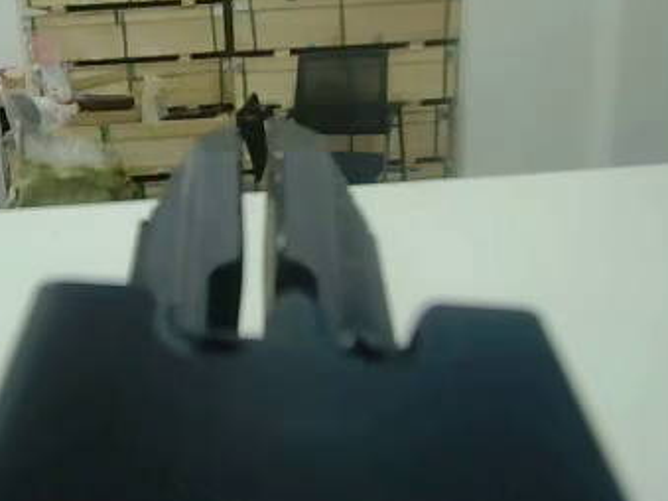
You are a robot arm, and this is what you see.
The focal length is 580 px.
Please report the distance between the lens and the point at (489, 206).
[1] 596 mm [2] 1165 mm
[1]
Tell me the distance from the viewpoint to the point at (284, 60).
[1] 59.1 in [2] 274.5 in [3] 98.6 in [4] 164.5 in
[3]
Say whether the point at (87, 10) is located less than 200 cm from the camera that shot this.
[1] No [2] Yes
[1]
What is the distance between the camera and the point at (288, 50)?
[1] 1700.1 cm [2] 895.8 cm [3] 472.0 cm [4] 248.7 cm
[4]
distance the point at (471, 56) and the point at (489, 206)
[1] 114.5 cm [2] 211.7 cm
[2]
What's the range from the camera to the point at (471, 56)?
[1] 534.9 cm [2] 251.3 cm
[2]
